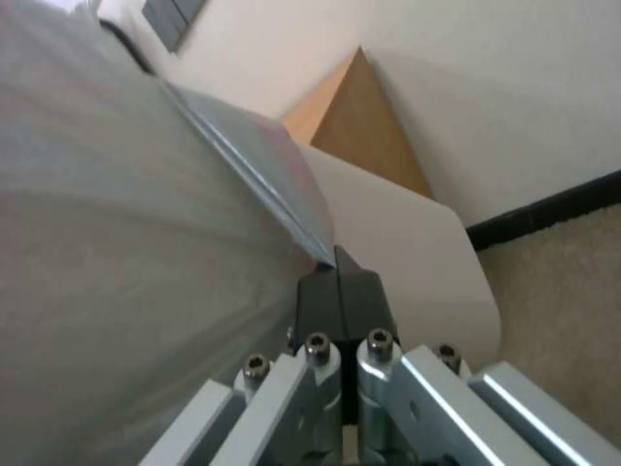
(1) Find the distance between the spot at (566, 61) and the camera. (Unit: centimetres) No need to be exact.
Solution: I'd say 49 centimetres.
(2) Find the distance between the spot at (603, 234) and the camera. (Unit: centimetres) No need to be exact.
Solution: I'd say 55 centimetres.
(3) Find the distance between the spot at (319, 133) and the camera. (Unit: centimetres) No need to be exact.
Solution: I'd say 41 centimetres.
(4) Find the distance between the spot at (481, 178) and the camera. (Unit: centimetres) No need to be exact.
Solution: I'd say 64 centimetres.
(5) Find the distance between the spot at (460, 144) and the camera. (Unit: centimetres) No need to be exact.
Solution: I'd say 62 centimetres.
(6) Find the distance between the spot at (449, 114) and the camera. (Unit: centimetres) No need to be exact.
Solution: I'd say 60 centimetres.
